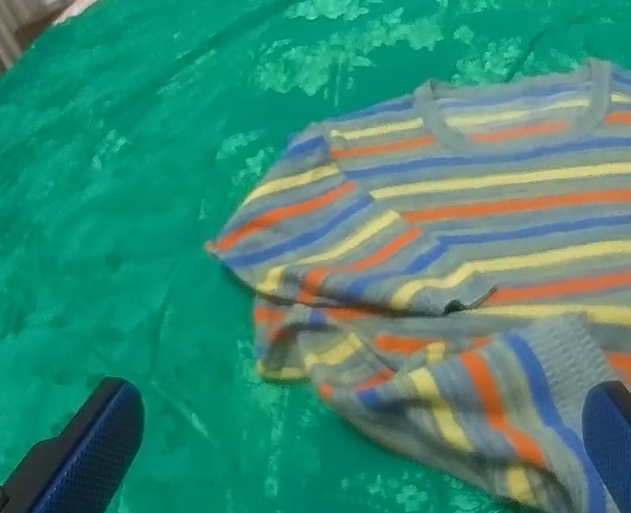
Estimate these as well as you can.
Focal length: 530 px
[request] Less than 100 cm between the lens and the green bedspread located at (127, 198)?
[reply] Yep
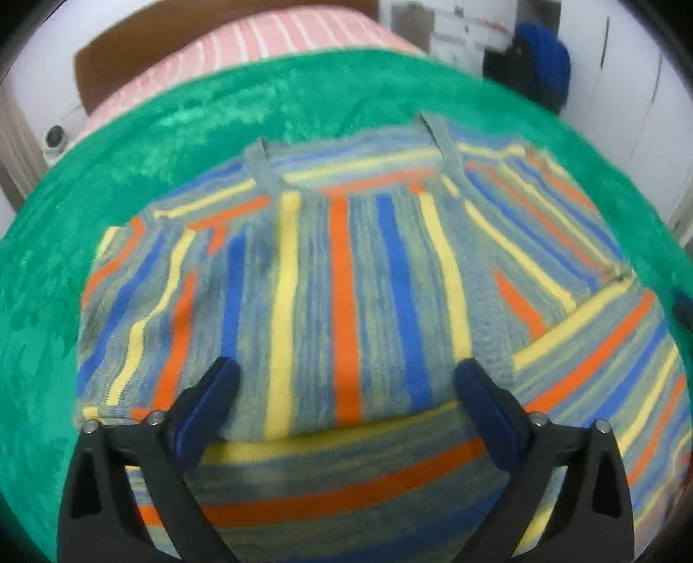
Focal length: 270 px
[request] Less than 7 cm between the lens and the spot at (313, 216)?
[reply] Nope
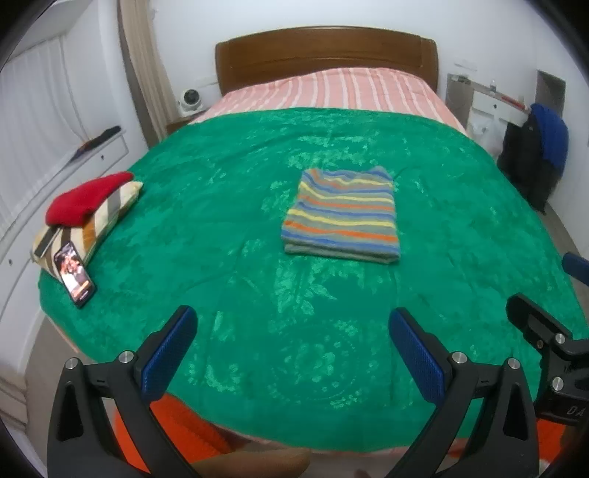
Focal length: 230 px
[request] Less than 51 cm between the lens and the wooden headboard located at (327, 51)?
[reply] Nope
